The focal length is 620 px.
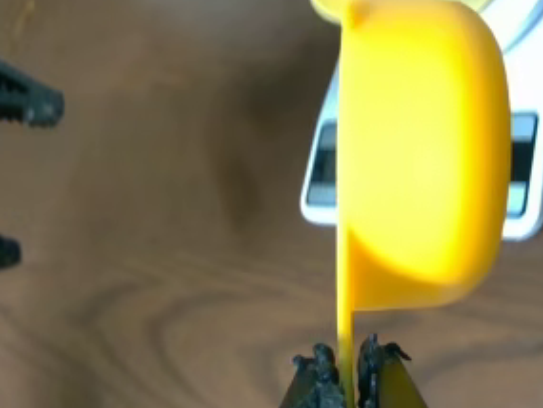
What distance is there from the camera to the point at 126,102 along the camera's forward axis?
0.64m

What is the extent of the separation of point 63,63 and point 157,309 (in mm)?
450

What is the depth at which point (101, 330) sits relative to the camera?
49.7cm

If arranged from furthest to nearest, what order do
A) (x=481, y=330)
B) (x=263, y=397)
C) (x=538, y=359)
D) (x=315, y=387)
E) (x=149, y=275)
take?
(x=149, y=275) > (x=263, y=397) > (x=481, y=330) > (x=538, y=359) > (x=315, y=387)

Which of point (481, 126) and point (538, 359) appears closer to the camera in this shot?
point (481, 126)

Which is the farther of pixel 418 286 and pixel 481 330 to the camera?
pixel 481 330

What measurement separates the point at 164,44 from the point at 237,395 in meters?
0.39

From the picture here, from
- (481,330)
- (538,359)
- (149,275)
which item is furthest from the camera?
(149,275)

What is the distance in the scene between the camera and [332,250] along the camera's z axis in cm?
37.2

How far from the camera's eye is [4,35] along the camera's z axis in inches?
37.88

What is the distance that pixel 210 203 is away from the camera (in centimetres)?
47.2

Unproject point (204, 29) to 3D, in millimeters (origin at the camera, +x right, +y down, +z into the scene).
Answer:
(-62, -166, 592)

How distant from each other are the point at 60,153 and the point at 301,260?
40.0cm

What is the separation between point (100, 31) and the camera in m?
0.76

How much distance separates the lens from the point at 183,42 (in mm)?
610

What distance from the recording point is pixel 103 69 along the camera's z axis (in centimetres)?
70.7

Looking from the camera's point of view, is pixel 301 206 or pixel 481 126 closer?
pixel 481 126

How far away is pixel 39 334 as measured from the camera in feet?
1.83

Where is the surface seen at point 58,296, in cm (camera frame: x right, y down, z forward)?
(-18.5, 8.1, 56.4)

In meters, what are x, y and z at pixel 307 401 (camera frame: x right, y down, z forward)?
(0.005, 0.027, 0.085)

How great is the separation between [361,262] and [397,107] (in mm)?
26

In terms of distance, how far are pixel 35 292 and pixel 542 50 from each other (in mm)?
486

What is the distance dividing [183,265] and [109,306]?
0.09 m
